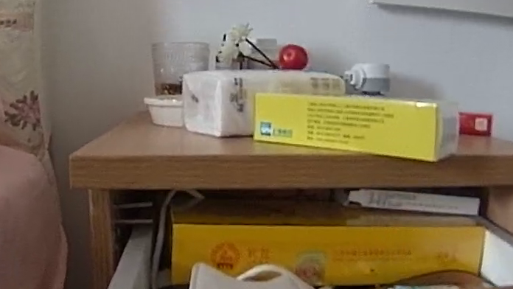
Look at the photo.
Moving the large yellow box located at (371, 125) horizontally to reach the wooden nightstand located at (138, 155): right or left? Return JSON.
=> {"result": "left"}
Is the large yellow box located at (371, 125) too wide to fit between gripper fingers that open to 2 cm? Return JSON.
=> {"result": true}
